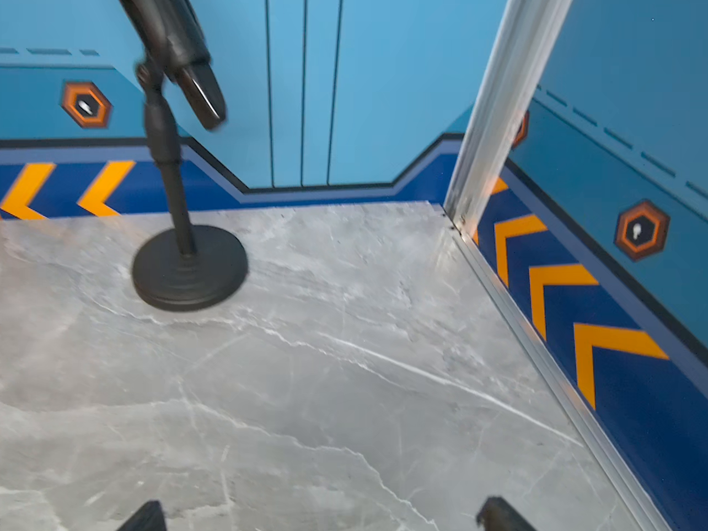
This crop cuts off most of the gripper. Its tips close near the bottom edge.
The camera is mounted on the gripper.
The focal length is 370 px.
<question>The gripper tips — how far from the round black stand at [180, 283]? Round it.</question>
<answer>~0.31 meters.</answer>
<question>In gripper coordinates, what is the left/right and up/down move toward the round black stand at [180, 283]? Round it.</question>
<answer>Left by 0.14 meters / down by 0.05 meters.</answer>
